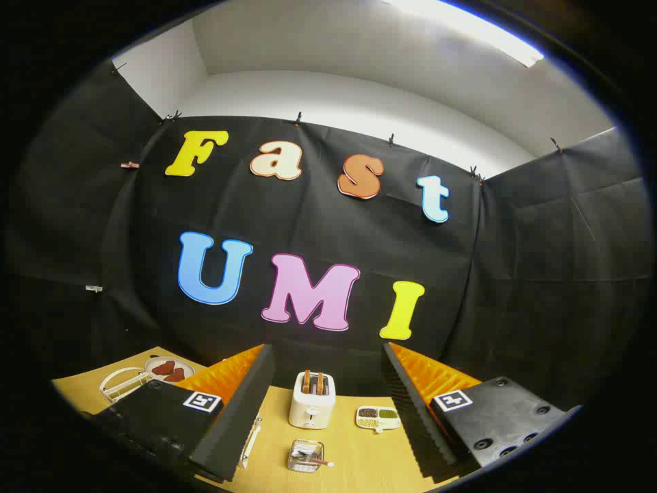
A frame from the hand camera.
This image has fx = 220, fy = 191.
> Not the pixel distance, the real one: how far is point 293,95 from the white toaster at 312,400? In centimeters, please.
Roughly 168.8 cm
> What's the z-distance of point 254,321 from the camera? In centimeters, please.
Roughly 77.5 cm
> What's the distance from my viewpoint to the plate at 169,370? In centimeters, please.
Roughly 52.8 cm
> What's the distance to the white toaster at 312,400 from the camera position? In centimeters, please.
Roughly 44.9 cm
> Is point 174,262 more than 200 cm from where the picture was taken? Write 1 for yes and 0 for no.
0
